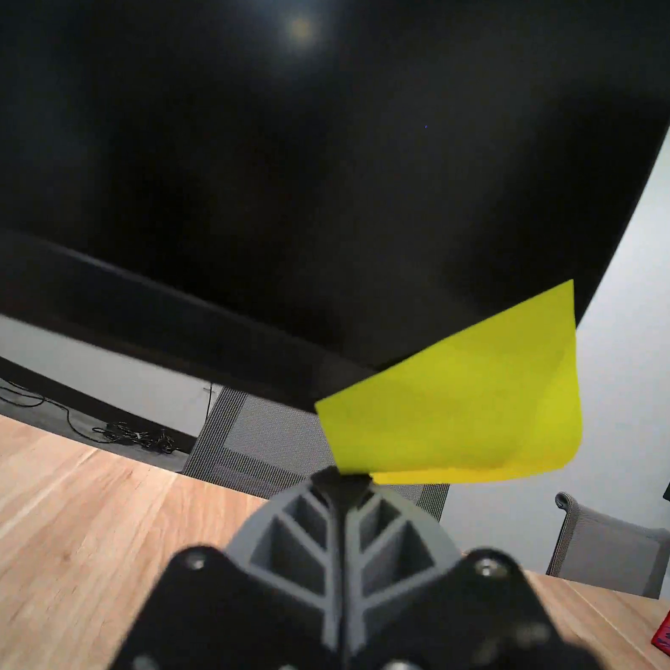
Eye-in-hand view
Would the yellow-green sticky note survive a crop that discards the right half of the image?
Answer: No.
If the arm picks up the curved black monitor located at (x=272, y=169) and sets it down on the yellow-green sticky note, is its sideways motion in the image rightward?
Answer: Yes.
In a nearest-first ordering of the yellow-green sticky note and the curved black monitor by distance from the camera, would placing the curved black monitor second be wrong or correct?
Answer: Wrong.
